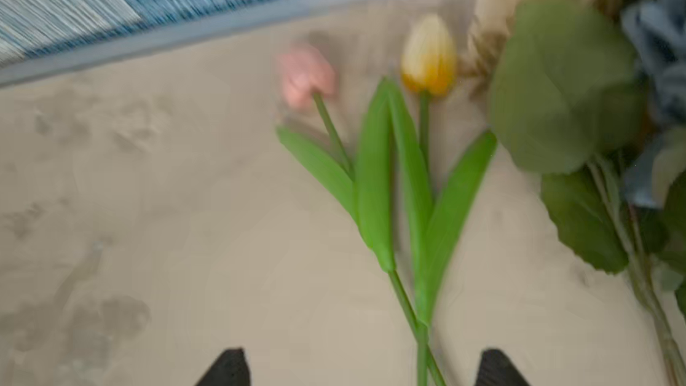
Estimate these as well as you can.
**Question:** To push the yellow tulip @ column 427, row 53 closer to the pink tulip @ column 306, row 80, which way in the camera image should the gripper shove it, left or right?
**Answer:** left

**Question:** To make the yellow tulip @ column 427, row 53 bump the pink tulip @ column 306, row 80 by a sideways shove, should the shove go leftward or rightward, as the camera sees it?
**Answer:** leftward

